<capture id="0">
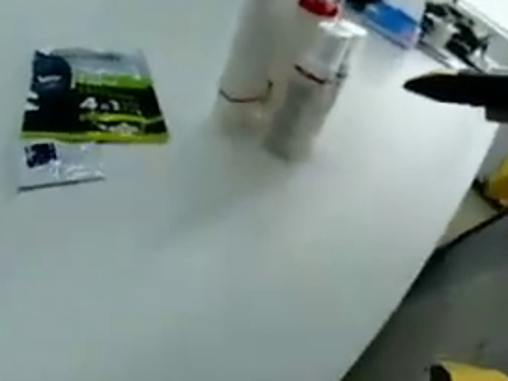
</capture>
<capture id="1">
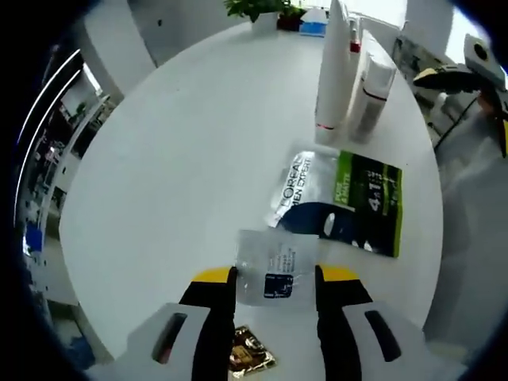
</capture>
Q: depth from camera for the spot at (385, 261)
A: roughly 14.4 centimeters
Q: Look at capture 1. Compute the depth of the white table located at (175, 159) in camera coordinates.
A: roughly 23.5 centimeters
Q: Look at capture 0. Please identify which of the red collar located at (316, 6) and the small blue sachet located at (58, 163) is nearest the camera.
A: the small blue sachet
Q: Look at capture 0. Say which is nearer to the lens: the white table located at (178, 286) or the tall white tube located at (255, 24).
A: the white table
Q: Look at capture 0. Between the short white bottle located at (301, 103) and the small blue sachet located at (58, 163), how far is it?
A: roughly 19.0 centimeters
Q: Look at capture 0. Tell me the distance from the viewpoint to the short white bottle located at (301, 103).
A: roughly 31.1 centimeters
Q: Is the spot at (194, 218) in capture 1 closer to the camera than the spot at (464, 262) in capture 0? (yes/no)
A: yes
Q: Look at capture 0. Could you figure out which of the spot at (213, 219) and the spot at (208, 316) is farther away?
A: the spot at (213, 219)
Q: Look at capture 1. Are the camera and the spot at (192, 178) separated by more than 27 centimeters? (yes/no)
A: no
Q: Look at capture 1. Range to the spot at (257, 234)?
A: roughly 12.5 centimeters
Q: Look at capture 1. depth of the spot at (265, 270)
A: roughly 11.7 centimeters
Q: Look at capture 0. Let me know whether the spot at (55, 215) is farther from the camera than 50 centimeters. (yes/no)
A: no
